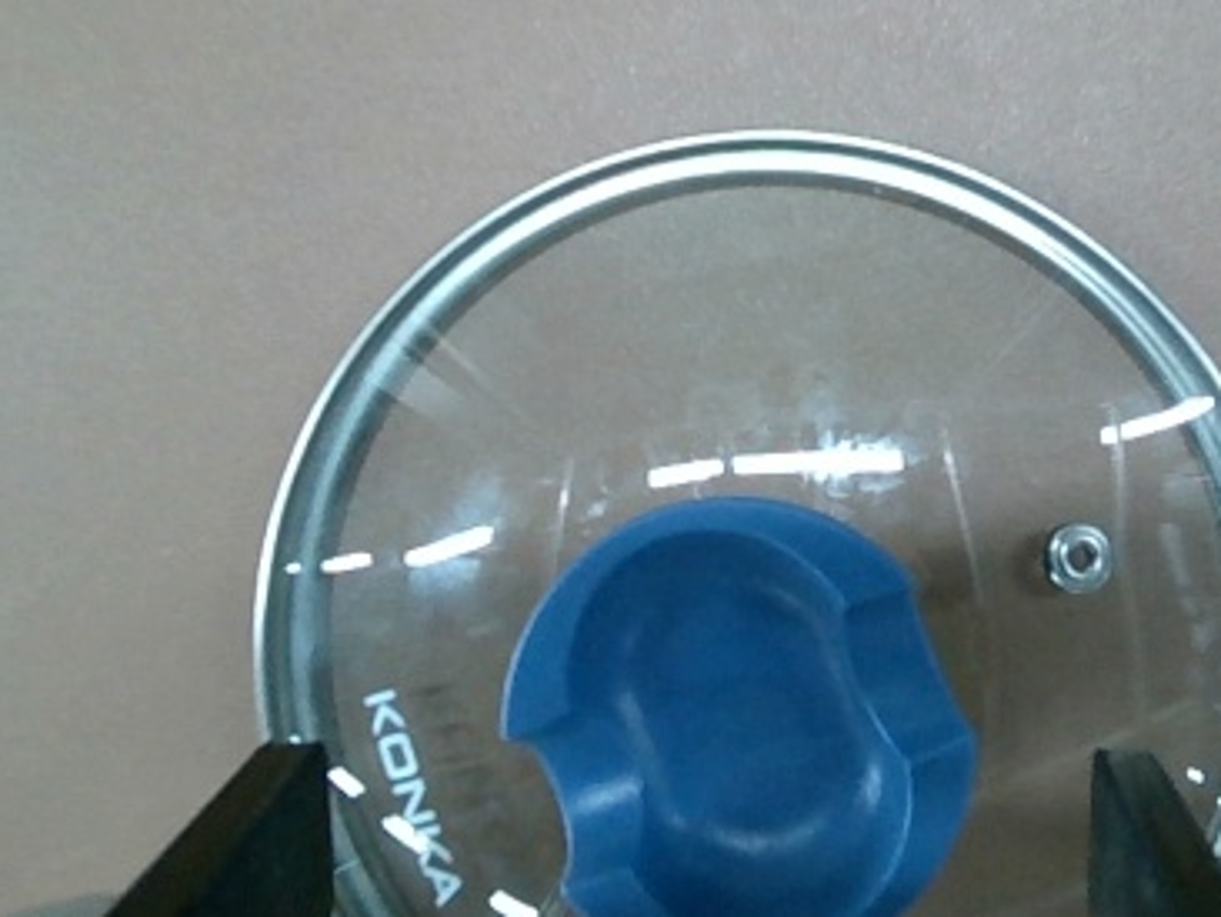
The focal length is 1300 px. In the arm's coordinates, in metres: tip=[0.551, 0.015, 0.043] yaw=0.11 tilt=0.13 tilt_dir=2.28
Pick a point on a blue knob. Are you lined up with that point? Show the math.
Blue knob: at (732, 701)
Going straight down, the gripper lands at: (716, 773)
Offset right in the picture ≈ 0.002 m
Offset up in the picture ≈ 0.009 m
Picture right, in the arm's axes = (cos(yaw), sin(yaw)) = (cos(0.11), sin(0.11)) = (0.994, 0.110)
Picture up, in the arm's axes = (-sin(yaw), cos(yaw)) = (-0.110, 0.994)
Move = offset right × picture right + offset up × picture up = 0.002 × (0.994, 0.110) + 0.009 × (-0.110, 0.994) = (0.001, 0.009) m
New position = tip + move = (0.551, 0.015) + (0.001, 0.009) = (0.552, 0.024) m
Distance to move = √(0.001² + 0.009²) = 0.009 m
Lined up (within 0.02 m)? 0.009 < 0.02, so yes
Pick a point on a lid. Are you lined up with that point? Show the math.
Lid: at (738, 388)
Going straight down, the gripper lands at: (716, 773)
Offset right in the picture ≈ -0.002 m
Offset up in the picture ≈ 0.045 m
Picture right, in the arm's axes = (cos(yaw), sin(yaw)) = (cos(0.11), sin(0.11)) = (0.994, 0.110)
Picture up, in the arm's axes = (-sin(yaw), cos(yaw)) = (-0.110, 0.994)
Move = offset right × picture right + offset up × picture up = -0.002 × (0.994, 0.110) + 0.045 × (-0.110, 0.994) = (-0.007, 0.045) m
New position = tip + move = (0.551, 0.015) + (-0.007, 0.045) = (0.544, 0.060) m
Distance to move = √((-0.007)² + 0.045²) = 0.046 m
Lined up (within 0.02 m)? 0.046 ≥ 0.02, so no
